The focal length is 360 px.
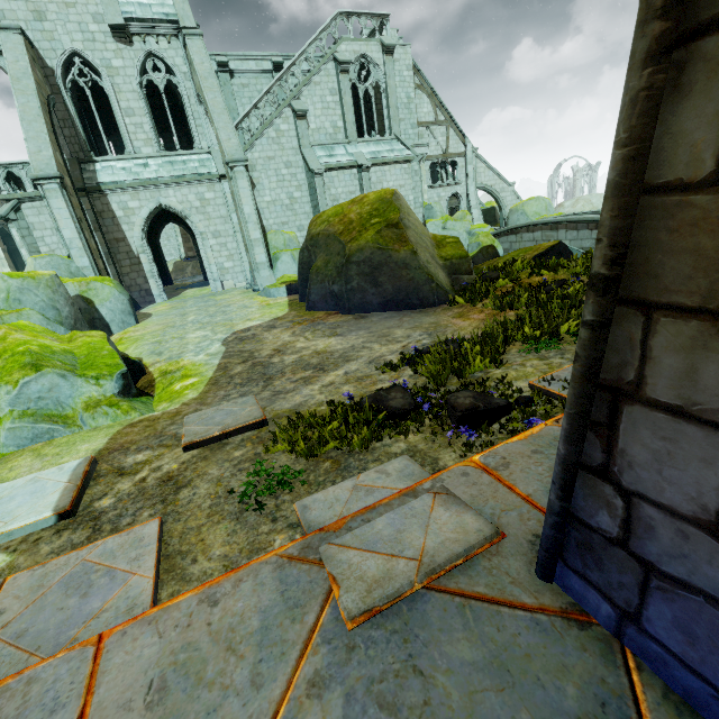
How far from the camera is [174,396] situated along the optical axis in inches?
266

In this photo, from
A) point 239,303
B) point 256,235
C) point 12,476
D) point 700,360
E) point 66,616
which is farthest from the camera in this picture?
point 256,235

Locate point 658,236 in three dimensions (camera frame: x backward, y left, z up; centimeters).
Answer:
(-111, -93, 38)

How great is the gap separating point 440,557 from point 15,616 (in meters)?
2.93

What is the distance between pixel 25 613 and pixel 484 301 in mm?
8869

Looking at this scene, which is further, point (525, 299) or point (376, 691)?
point (525, 299)

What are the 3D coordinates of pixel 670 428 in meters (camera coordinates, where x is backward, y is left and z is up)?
(-1.24, -1.07, -0.24)

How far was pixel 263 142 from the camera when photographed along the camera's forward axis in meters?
20.9

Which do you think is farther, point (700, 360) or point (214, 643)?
point (214, 643)

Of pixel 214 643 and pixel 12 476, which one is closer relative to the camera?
pixel 214 643

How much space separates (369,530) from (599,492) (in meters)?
1.49

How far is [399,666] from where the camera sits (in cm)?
173

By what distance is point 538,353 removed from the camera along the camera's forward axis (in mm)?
5055

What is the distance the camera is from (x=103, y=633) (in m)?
2.12

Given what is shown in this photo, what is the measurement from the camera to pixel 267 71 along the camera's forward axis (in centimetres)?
2205

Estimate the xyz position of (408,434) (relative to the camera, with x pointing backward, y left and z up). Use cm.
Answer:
(-382, -52, -79)

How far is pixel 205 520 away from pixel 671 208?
3.61m

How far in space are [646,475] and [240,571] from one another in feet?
7.62

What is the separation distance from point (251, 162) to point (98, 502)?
21.9 metres

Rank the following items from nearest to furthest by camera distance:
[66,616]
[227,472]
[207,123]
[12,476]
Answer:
[66,616] < [227,472] < [12,476] < [207,123]

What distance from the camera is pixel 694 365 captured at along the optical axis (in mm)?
1125

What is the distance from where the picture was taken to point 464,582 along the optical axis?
81.3 inches

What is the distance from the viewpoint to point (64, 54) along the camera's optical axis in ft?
52.6
